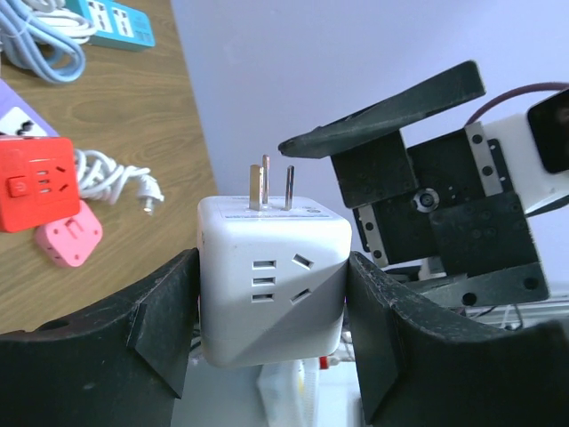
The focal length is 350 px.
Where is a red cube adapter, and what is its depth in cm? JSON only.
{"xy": [38, 178], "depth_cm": 23.6}
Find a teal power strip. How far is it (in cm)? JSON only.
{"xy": [123, 27], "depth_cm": 46.5}
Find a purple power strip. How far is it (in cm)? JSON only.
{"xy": [16, 113], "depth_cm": 28.9}
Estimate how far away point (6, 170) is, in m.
0.22
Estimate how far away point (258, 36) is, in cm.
70.9
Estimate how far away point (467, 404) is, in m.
0.05
